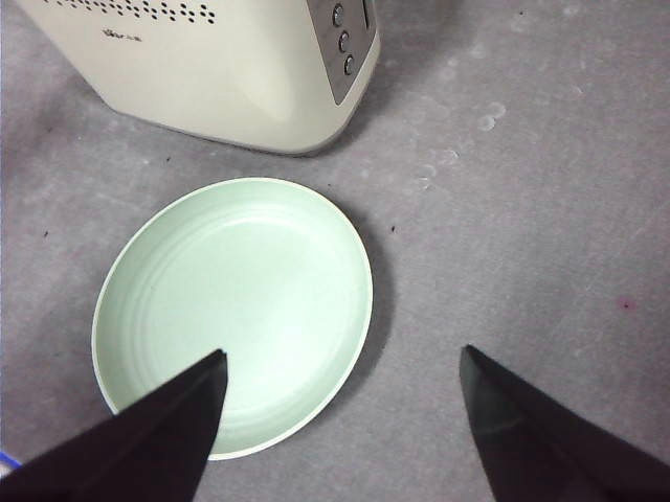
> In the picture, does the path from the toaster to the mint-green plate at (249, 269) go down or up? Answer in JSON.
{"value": "down"}
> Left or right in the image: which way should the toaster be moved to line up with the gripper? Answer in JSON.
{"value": "right"}
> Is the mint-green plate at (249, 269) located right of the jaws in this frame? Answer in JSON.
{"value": false}
